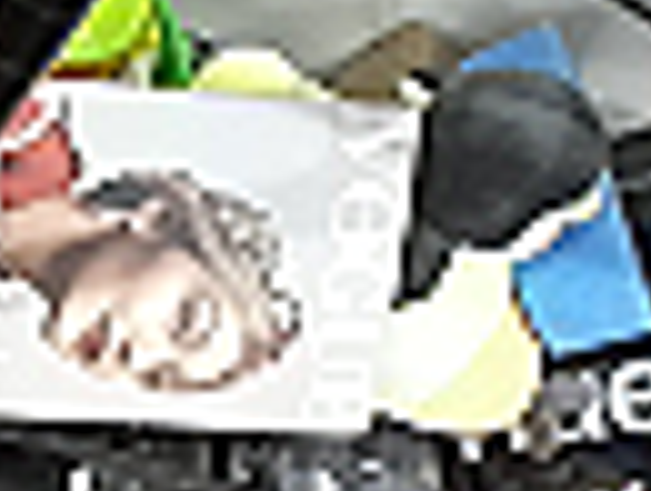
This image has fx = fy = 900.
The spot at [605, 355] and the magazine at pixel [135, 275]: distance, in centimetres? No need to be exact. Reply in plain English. Measured point to point, the spot at [605, 355] and the magazine at pixel [135, 275] are 36 centimetres apart.
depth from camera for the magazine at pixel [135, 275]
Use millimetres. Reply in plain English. Seen from the camera, the magazine at pixel [135, 275] lies at a depth of 431 millimetres.
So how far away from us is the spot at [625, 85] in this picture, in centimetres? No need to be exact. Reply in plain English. Relative to the camera, the spot at [625, 85] sits at a depth of 77 centimetres.
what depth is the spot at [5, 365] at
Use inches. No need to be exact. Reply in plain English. Relative to the camera, the spot at [5, 365] sits at a depth of 17 inches.
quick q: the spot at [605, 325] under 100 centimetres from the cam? yep
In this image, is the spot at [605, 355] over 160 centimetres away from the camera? nope
